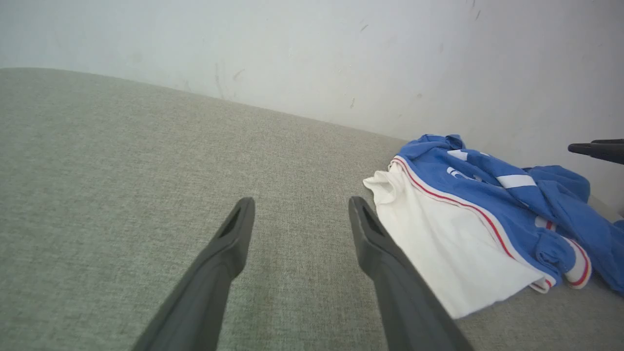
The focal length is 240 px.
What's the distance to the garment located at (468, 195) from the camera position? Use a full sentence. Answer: Along the camera's viewing axis, the garment located at (468, 195) is 24.4 cm out.
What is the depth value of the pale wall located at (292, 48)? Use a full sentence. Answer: The pale wall located at (292, 48) sits 41.8 cm from the camera.
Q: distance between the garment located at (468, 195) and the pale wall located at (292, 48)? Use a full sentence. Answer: The distance from the garment located at (468, 195) to the pale wall located at (292, 48) is 36.3 cm.
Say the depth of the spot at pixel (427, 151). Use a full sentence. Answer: The distance between the lens and the spot at pixel (427, 151) is 31.5 cm.
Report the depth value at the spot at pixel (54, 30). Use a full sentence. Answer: The spot at pixel (54, 30) lies at roughly 38.2 cm from the camera.
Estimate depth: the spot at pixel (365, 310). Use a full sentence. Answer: The distance from the camera to the spot at pixel (365, 310) comes out to 14.1 cm.
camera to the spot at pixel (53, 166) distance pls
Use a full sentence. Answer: The distance between the lens and the spot at pixel (53, 166) is 16.3 cm.
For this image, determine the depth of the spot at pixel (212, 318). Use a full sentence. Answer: In this image, the depth of the spot at pixel (212, 318) is roughly 6.4 cm.
